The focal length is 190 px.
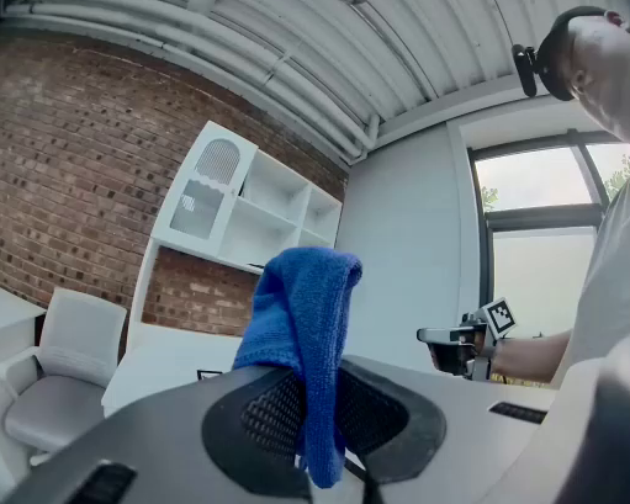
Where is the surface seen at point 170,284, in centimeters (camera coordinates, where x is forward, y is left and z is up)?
(89.1, 82.0, -17.1)

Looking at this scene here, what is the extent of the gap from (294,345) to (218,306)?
1177 mm

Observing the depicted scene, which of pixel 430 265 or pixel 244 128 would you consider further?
pixel 244 128

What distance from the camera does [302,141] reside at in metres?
1.600

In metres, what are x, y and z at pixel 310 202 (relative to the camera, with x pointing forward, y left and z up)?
(1.382, 0.037, 0.372)

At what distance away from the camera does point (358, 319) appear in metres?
1.280

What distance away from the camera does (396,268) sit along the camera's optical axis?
1218 mm

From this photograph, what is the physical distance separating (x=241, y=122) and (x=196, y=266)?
1112mm

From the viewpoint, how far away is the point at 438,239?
1.061m

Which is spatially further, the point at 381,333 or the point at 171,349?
the point at 381,333

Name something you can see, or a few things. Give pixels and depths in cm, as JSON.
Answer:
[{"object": "blue cloth", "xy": [303, 335], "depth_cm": 8.2}]

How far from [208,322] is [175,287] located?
0.290 metres

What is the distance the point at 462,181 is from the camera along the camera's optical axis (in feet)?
3.352

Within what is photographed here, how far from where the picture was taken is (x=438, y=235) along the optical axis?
42.11 inches

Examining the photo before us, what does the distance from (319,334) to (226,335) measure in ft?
4.079

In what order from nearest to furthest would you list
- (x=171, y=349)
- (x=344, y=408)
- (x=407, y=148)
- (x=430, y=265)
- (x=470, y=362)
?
1. (x=344, y=408)
2. (x=470, y=362)
3. (x=171, y=349)
4. (x=430, y=265)
5. (x=407, y=148)

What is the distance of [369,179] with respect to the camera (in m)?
1.714

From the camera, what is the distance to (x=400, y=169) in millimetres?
1477
